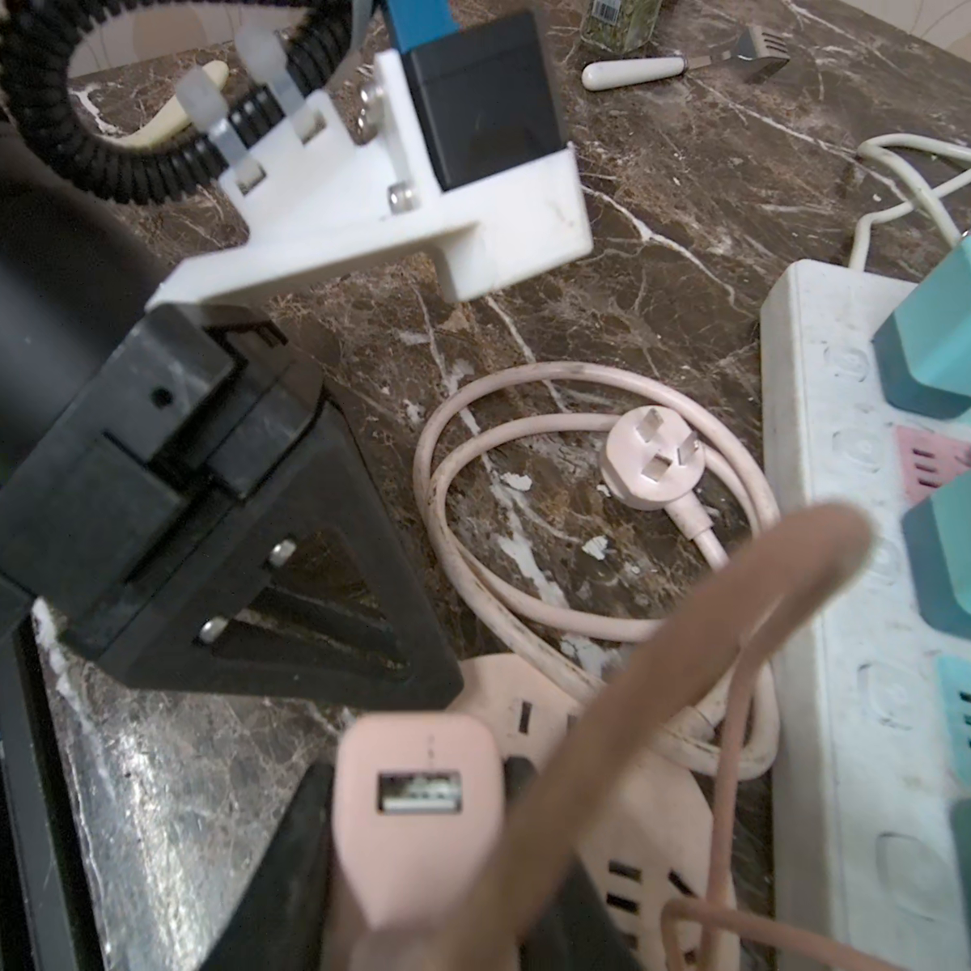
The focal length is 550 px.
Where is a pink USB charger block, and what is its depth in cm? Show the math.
Pixel: (415, 807)
Opposite edges: (332, 822), (502, 822)
Span in pixels = 502 - 332 = 170 px
Actual span ≈ 2.1 cm
Distance from the camera = focal length × actual span / span in pixels = 550 × 2.1 / 170 = 6.8 cm
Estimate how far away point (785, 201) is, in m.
0.33
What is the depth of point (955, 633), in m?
0.16
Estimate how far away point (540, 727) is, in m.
0.15
